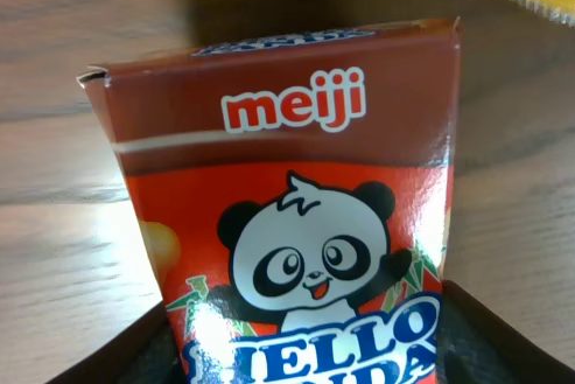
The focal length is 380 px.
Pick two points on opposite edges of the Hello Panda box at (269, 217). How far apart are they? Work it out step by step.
Physical size ≈ 5.7 cm
Edges: (143, 230), (449, 199)
Size in pixels = √((449 - 143)² + (230 - 199)²) = 308 px
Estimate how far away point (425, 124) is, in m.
0.066
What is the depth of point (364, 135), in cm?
6.5
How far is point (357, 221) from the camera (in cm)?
7.0
